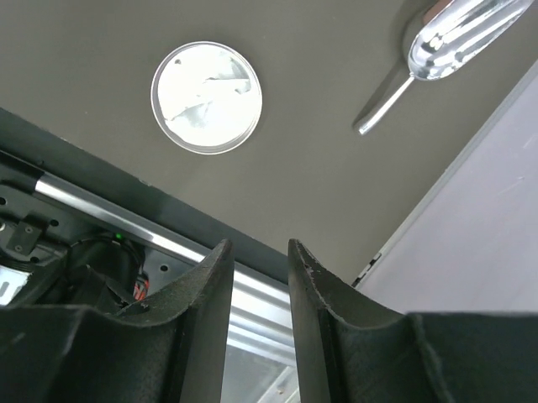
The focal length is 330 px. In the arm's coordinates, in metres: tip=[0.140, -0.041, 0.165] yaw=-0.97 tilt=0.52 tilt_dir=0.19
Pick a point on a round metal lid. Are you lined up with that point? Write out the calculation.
Round metal lid: at (206, 91)
Spot straight below the gripper: (222, 158)
Error right in the picture ≈ -0.011 m
Error up in the picture ≈ 0.058 m
Picture right, in the arm's axes = (cos(yaw), sin(yaw)) = (cos(-0.97), sin(-0.97)) = (0.565, -0.825)
Picture up, in the arm's axes = (-sin(yaw), cos(yaw)) = (0.825, 0.565)
Move = error right × picture right + error up × picture up = -0.011 × (0.565, -0.825) + 0.058 × (0.825, 0.565) = (0.042, 0.042) m
Target = tip + move = (0.140, -0.041) + (0.042, 0.042) = (0.182, 0.001) m
Distance to move = √(0.042² + 0.042²) = 0.059 m
Lined up (within 0.02 m)? 0.059 ≥ 0.02, so no
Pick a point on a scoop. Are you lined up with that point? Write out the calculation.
Scoop: at (449, 34)
Spot straight below the gripper: (222, 158)
Error right in the picture ≈ 0.186 m
Error up in the picture ≈ 0.105 m
Picture right, in the arm's axes = (cos(yaw), sin(yaw)) = (cos(-0.97), sin(-0.97)) = (0.565, -0.825)
Picture up, in the arm's axes = (-sin(yaw), cos(yaw)) = (0.825, 0.565)
Move = error right × picture right + error up × picture up = 0.186 × (0.565, -0.825) + 0.105 × (0.825, 0.565) = (0.192, -0.094) m
Target = tip + move = (0.140, -0.041) + (0.192, -0.094) = (0.332, -0.135) m
Distance to move = √(0.192² + (-0.094)²) = 0.214 m
Lined up (within 0.02 m)? 0.214 ≥ 0.02, so no
